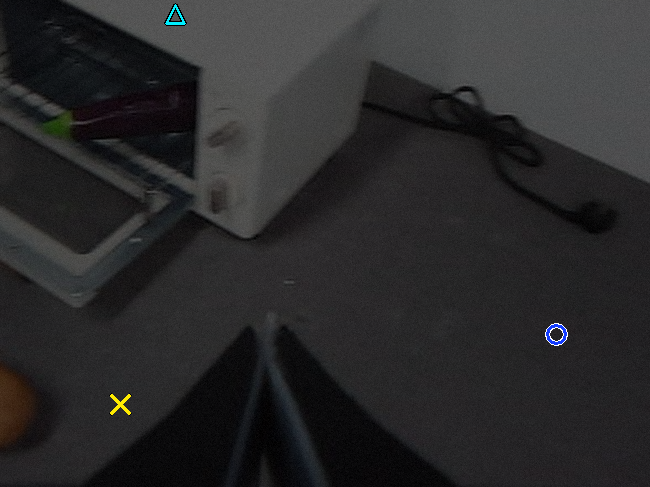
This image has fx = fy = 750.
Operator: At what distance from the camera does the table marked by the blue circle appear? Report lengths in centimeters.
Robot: 73.0 cm
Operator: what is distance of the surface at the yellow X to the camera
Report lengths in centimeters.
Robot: 61.1 cm
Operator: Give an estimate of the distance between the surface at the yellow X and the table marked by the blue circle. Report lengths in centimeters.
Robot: 40.3 cm
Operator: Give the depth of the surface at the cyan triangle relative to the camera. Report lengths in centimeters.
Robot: 62.4 cm
